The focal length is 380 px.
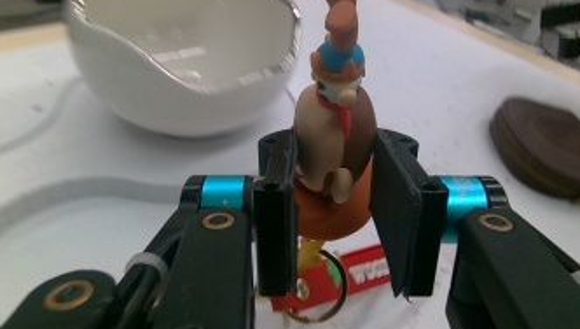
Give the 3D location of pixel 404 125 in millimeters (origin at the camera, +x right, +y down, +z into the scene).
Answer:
(101, -35, 331)

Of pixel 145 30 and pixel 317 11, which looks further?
pixel 317 11

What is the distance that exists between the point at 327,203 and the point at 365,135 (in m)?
0.026

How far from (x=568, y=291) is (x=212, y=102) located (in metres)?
0.180

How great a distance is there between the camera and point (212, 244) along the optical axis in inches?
2.66

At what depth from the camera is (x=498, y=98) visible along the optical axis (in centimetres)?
40.1

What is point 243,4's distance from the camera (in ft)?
0.893

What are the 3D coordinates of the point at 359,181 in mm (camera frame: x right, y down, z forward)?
(23, 5, 124)

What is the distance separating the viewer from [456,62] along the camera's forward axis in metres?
0.457

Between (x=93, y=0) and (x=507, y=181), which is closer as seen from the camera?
(x=93, y=0)

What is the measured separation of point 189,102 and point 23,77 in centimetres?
18.1

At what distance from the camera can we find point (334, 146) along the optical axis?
111 millimetres

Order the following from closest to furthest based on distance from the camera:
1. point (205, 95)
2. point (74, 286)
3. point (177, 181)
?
point (74, 286)
point (205, 95)
point (177, 181)

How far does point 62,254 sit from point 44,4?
202.7 centimetres

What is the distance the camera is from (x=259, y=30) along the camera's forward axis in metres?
0.269

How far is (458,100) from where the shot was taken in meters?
0.384

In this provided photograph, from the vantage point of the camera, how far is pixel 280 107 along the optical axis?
297mm
